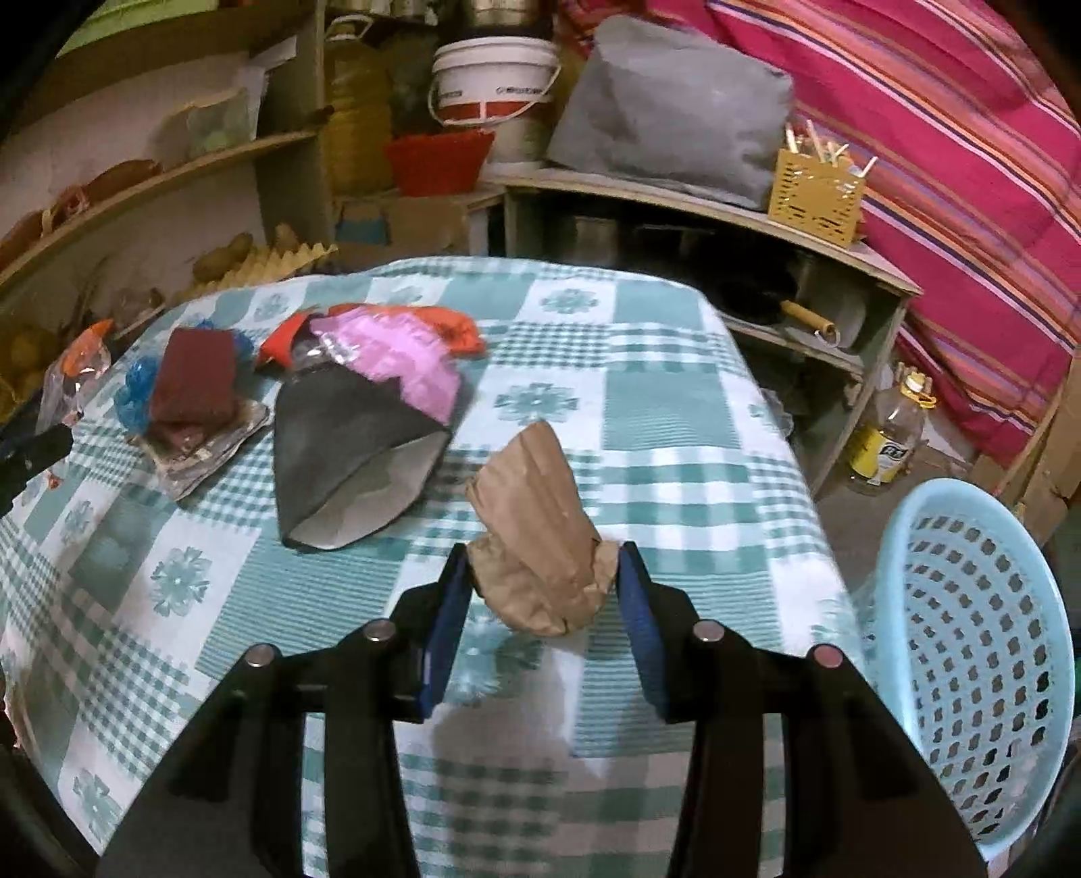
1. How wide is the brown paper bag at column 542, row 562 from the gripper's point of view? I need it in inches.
About 1.3 in
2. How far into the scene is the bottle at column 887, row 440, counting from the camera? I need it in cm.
About 74.0 cm
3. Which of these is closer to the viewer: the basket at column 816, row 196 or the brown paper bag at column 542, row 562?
The brown paper bag
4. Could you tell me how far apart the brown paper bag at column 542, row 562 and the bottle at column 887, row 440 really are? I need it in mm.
About 1044 mm
